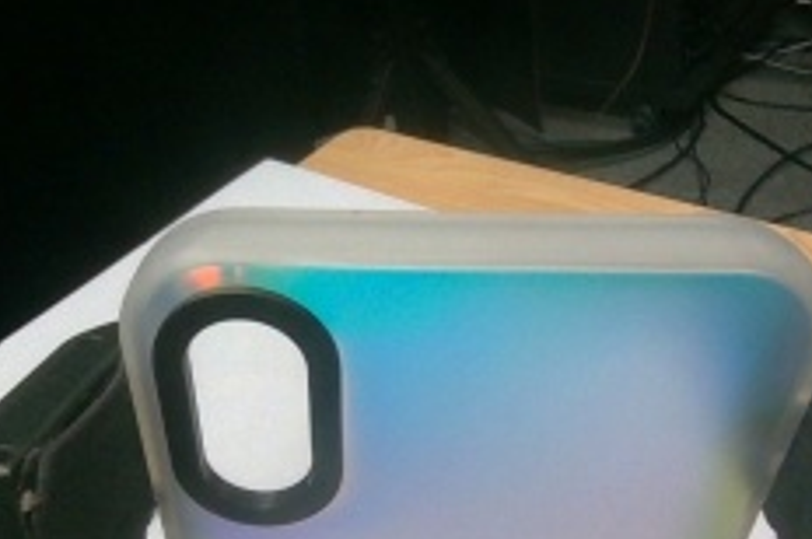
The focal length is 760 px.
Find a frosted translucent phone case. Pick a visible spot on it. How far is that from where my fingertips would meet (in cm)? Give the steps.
Where the fingertips would meet: at (436, 365), depth ≈ 11.2 cm
Frosted translucent phone case: at (565, 365), depth ≈ 7.2 cm
Forward = object depth − fingertip depth = 7.2 − 11.2 = -4.0 cm
Right of the fingertips ≈ 0.9 cm
Down from the fingertips ≈ -0.2 cm
Straight-line distance = √(forward² + right² + down²) = √((-4.0)² + 0.9² + (-0.2)²) = 4.1 cm
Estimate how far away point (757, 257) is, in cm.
6.8
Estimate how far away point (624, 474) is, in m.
0.079
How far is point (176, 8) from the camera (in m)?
1.165
